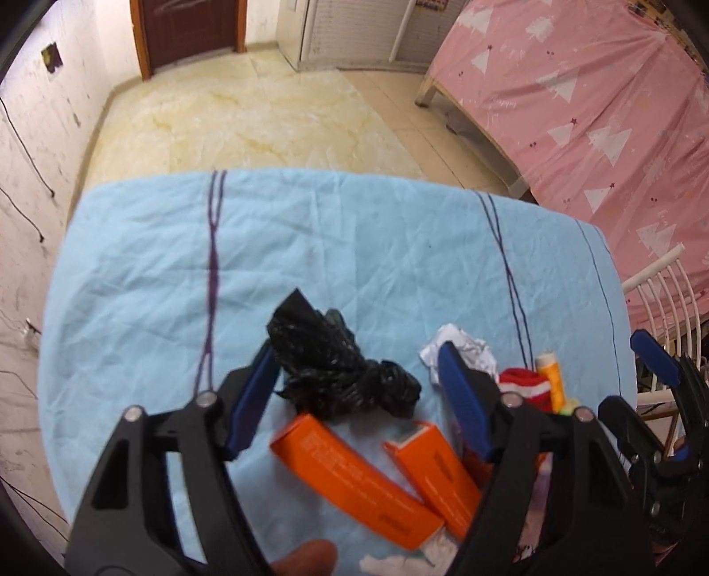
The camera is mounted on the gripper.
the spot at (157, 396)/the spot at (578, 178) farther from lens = spot at (578, 178)
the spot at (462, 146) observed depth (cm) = 147.9
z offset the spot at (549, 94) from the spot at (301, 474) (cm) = 74.5
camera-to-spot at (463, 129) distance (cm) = 150.6
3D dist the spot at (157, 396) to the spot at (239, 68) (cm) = 217.6
